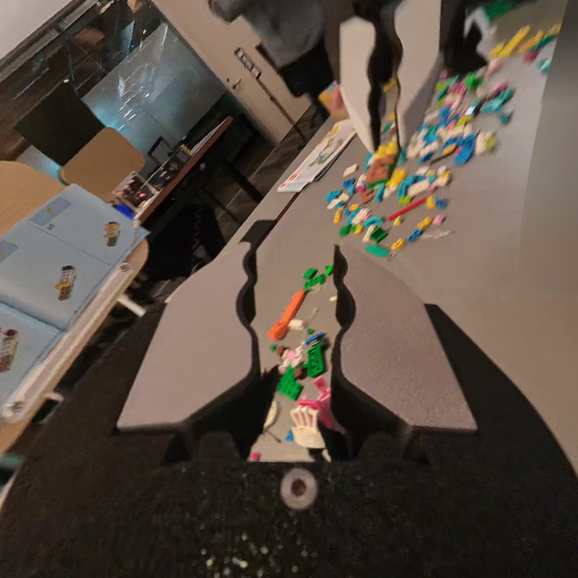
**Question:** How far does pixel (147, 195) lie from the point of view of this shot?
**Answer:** Estimated at 68.9 in.

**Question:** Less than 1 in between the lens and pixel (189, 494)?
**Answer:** no

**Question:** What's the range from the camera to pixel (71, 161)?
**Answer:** The camera is 56.1 in from pixel (71, 161).

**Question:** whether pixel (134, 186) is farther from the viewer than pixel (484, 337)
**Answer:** yes

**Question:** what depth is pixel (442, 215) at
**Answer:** 12.6 in, roughly.

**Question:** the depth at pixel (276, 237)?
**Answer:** 22.9 in from the camera.

